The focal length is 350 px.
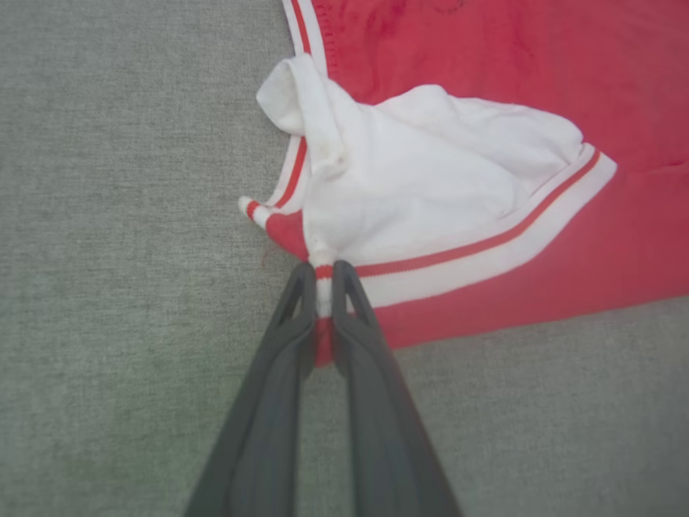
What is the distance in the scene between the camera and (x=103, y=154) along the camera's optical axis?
5.43 inches

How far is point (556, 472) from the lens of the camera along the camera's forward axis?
142 millimetres

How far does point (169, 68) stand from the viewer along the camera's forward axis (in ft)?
0.51

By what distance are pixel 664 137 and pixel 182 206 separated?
0.831 ft

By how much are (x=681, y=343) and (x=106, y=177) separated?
26.7 centimetres

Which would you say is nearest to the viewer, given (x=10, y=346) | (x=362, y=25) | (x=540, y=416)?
(x=10, y=346)

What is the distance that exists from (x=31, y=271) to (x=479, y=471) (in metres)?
0.18

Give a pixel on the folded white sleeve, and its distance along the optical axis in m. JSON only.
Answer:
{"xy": [424, 173], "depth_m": 0.138}

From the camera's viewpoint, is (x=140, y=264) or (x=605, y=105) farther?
(x=605, y=105)

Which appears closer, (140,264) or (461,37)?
(140,264)

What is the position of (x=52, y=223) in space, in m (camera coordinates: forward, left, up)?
(0.127, 0.109, 0.013)

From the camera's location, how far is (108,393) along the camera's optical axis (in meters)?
0.12

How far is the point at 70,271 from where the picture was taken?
0.12m

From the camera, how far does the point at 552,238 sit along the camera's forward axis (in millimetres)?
146

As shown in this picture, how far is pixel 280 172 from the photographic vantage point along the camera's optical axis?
0.485 ft

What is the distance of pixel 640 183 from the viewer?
6.77 inches

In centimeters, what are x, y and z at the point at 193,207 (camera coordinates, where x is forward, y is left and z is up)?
(13.8, 6.0, 2.0)

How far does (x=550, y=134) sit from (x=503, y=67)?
6.1 cm
